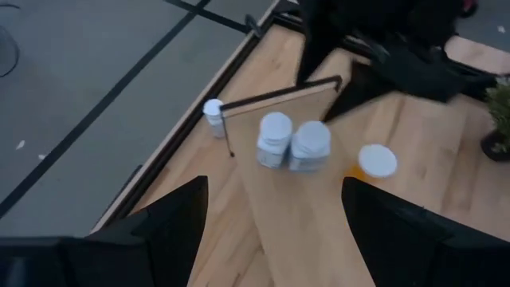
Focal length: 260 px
If this picture were rotated 180 degrees, would the white bottle at pixel <275, 135> end up to the left or right of the white cap at pixel <376, 156>?
A. left B. right
B

Reading the scene left to right like a line of text, which comes first, the white bottle at pixel <275, 135> or the white cap at pixel <376, 156>?
A. the white cap B. the white bottle
B

